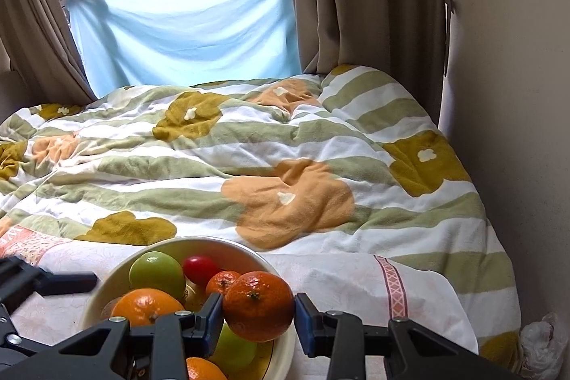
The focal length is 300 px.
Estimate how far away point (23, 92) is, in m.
1.177
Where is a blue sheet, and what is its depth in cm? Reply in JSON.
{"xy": [187, 29], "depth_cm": 116.8}
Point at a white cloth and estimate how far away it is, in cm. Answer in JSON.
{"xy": [348, 279], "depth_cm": 28.1}
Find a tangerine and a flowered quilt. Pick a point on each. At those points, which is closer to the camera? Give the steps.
Tangerine: pixel (259, 305), depth ≈ 12.5 cm
Flowered quilt: pixel (211, 170), depth ≈ 73.6 cm
Compare the depths: 12.5 < 73.6
Closer: tangerine
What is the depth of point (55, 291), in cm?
18.0
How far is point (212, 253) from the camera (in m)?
0.292
